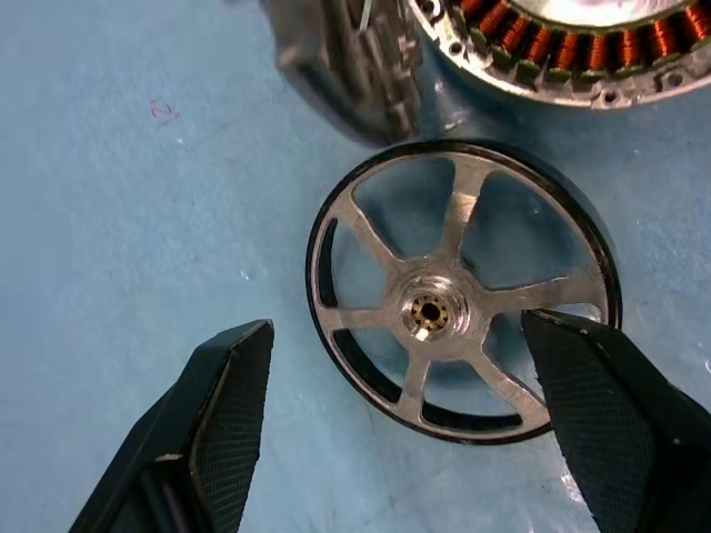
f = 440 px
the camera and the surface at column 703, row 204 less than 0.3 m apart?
Yep.
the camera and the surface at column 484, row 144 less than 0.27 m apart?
Yep.
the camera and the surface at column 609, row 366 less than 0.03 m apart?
Nope.
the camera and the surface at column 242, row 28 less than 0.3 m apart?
Yep.
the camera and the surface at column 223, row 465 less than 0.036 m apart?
Nope.
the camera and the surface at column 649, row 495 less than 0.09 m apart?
Yep.
